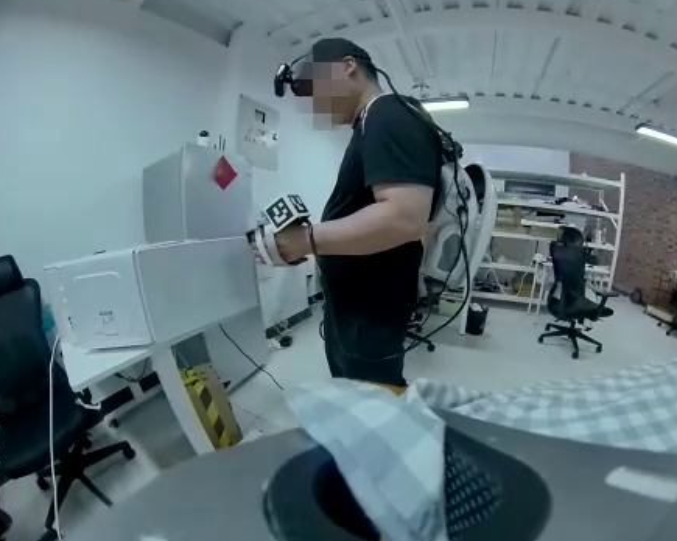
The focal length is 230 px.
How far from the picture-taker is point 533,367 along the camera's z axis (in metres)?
1.21

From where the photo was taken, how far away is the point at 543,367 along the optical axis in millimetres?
1170

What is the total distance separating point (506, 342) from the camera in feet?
5.20

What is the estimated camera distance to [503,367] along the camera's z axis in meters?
1.31

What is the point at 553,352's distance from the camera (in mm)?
1288

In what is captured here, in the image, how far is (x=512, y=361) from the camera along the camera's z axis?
4.392 ft

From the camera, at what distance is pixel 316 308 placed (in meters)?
3.00
